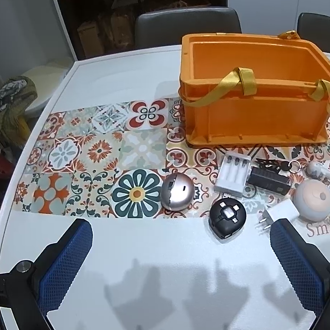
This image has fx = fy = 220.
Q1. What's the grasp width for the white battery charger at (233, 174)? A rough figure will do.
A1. about 2 inches

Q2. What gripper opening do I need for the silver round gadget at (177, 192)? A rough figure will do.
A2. about 2 inches

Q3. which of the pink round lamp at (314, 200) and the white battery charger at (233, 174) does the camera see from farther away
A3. the white battery charger

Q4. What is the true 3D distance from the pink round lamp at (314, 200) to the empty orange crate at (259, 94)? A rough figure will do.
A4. about 7 inches

